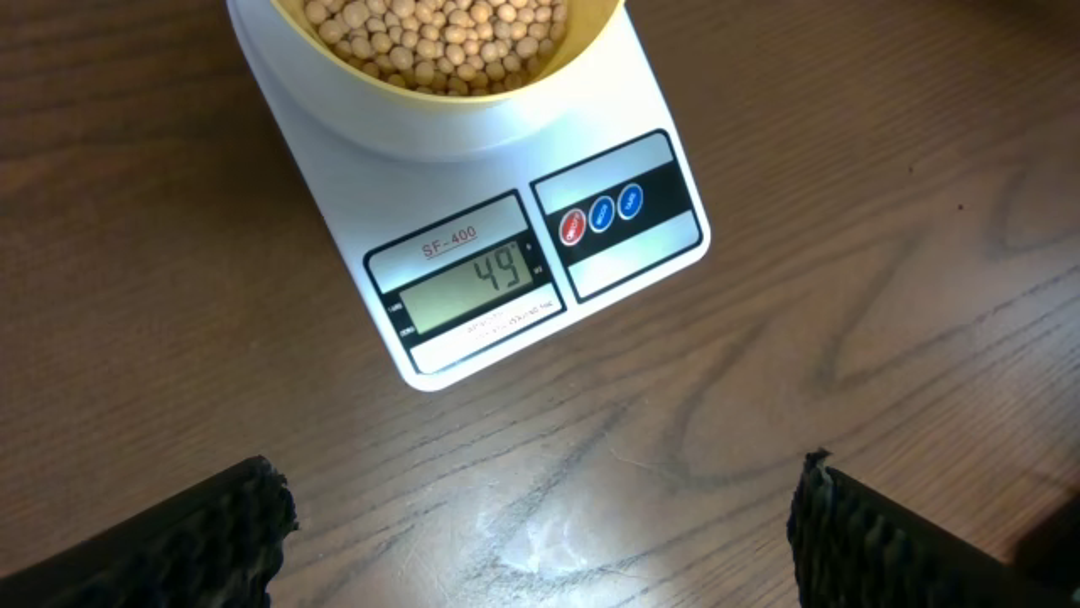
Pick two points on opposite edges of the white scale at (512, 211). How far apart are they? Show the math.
Actual size ≈ 15.0 cm
Edge pixels: (318, 203), (640, 47)
Apparent size = √((640 − 318)² + (203 − 47)²) = 358 px
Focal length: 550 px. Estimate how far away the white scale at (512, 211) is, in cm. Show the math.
Distance from the camera = focal length × actual size ÷ apparent size = 550 × 15.0 ÷ 358 = 23.0 cm
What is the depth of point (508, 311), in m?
0.228
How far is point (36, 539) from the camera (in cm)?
20.0
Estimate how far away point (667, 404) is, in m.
0.263
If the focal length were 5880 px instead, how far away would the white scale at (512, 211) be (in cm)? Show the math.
Distance from the camera = focal length × actual size ÷ apparent size = 5880 × 15.0 ÷ 358 = 246.4 cm
